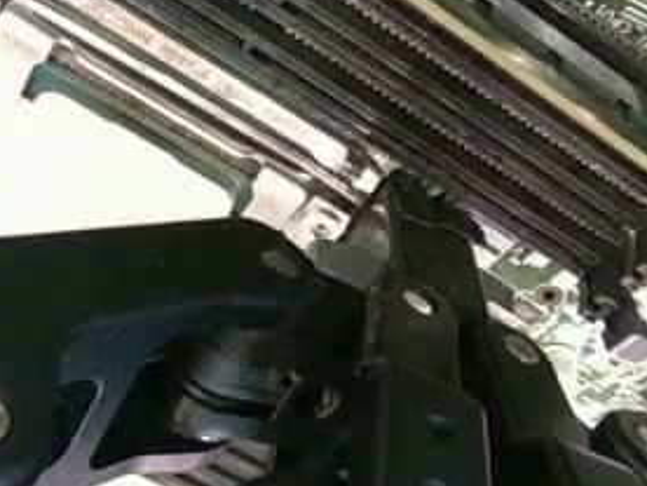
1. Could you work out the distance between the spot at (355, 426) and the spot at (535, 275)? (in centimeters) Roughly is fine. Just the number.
9
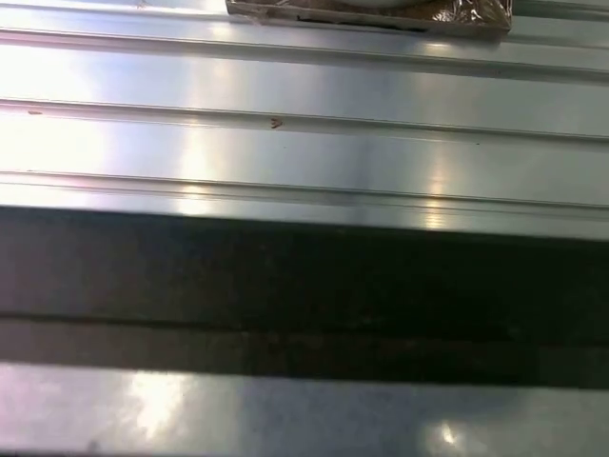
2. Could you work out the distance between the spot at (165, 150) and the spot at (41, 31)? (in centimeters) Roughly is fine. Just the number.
10
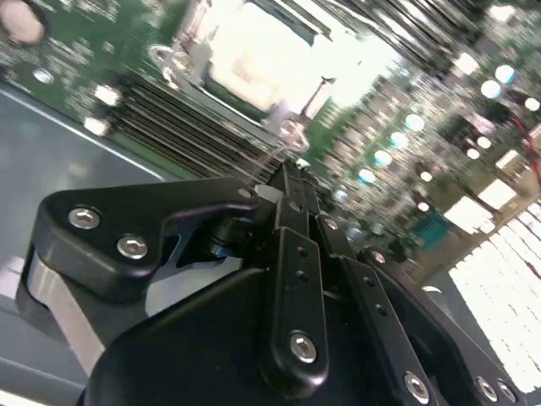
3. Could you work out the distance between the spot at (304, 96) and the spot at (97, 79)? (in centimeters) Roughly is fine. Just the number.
12
